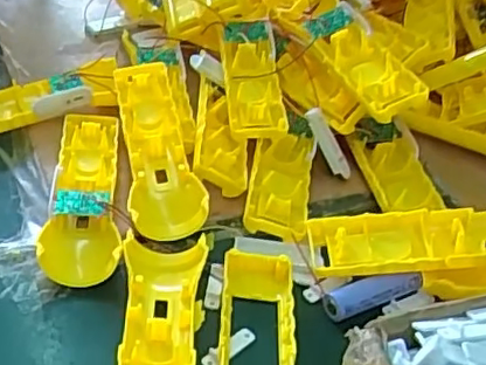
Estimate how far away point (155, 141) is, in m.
0.485
